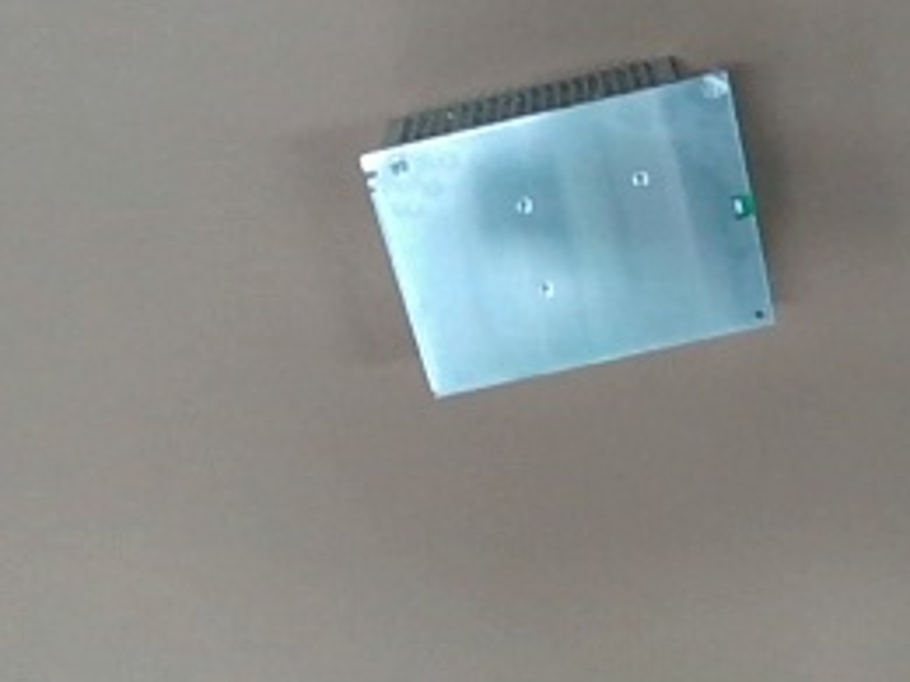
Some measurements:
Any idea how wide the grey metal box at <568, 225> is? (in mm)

130 millimeters wide.

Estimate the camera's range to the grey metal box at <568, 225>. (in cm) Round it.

I'd estimate 48 centimeters.

